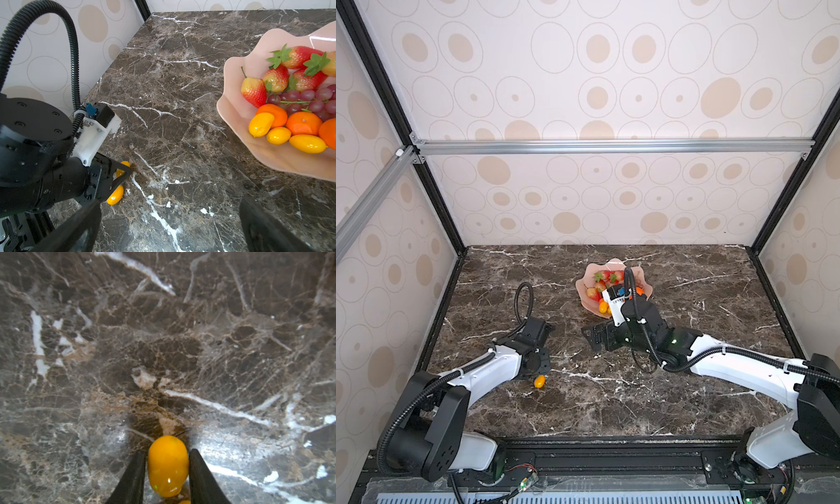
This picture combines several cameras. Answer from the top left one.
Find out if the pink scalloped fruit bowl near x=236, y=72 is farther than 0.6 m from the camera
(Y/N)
N

